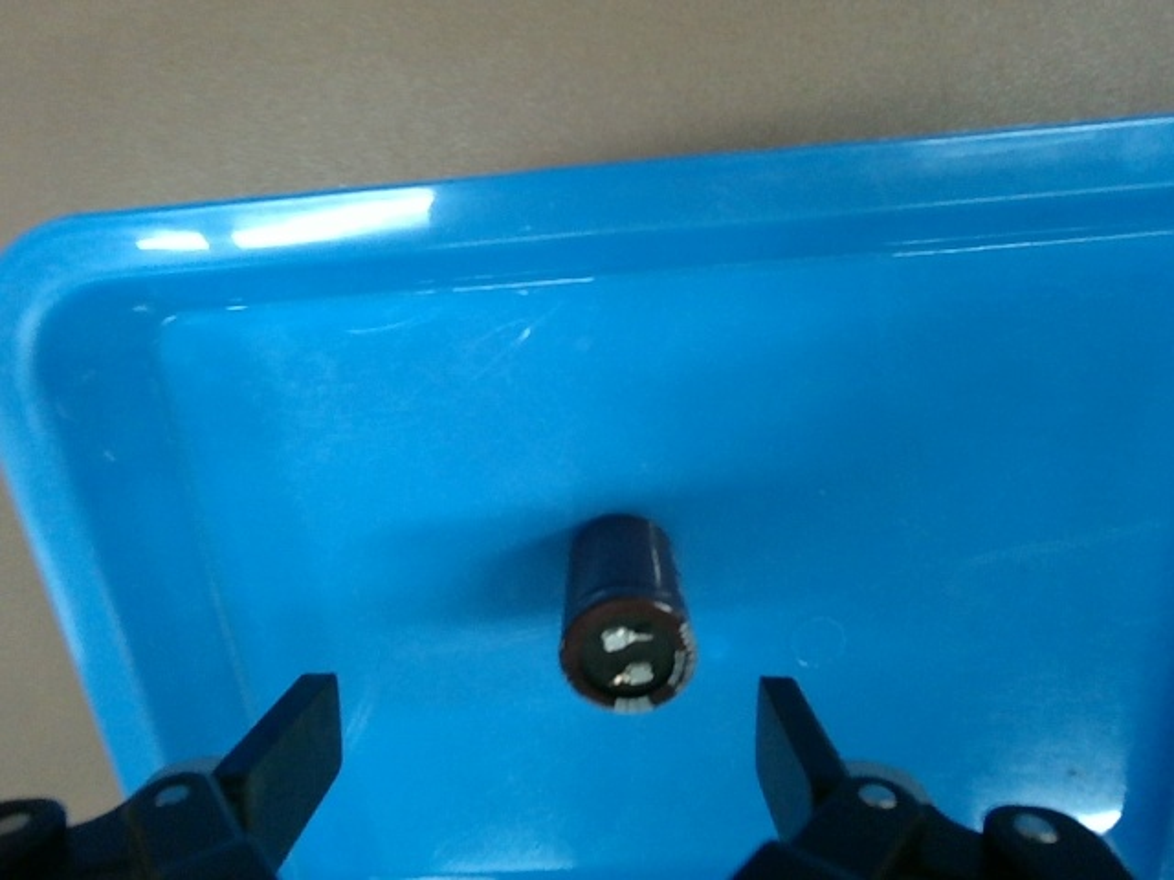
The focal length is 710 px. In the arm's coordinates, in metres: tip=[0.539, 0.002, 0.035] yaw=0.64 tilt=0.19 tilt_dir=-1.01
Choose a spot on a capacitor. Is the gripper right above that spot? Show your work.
Capacitor: pixel (630, 649)
Where the gripper would land: (558, 623)
Error right in the image ≈ 0.019 m
Error up in the image ≈ 0.020 m (measured parallel to the ground, though from here the point appears below the landing spot)
Image right, in the arm's axes = (cos(yaw), sin(yaw)) = (cos(0.64), sin(0.64)) = (0.802, 0.597)
Image up, in the arm's axes = (-sin(yaw), cos(yaw)) = (-0.597, 0.802)
Move = error right * image right + error up * image up = 0.019 * (0.802, 0.597) + 0.020 * (-0.597, 0.802) = (0.003, 0.027) m
Target = tip + move = (0.539, 0.002) + (0.003, 0.027) = (0.542, 0.029) m
Distance to move = sqrt(0.003^2 + 0.027^2) = 0.027 m
Lined up (within 0.02 m)? 0.027 >= 0.02, so no
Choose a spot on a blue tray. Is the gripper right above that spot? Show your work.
Blue tray: pixel (316, 431)
Where the gripper would land: (558, 623)
Error right in the image ≈ -0.062 m
Error up in the image ≈ 0.059 m
Image right, in the arm's axes = (cos(yaw), sin(yaw)) = (cos(0.64), sin(0.64)) = (0.802, 0.597)
Image up, in the arm's axes = (-sin(yaw), cos(yaw)) = (-0.597, 0.802)
Move = error right * image right + error up * image up = -0.062 * (0.802, 0.597) + 0.059 * (-0.597, 0.802) = (-0.085, 0.010) m
Target = tip + move = (0.539, 0.002) + (-0.085, 0.010) = (0.454, 0.012) m
Distance to move = sqrt((-0.085)^2 + 0.010^2) = 0.086 m
Lined up (within 0.02 m)? 0.086 >= 0.02, so no
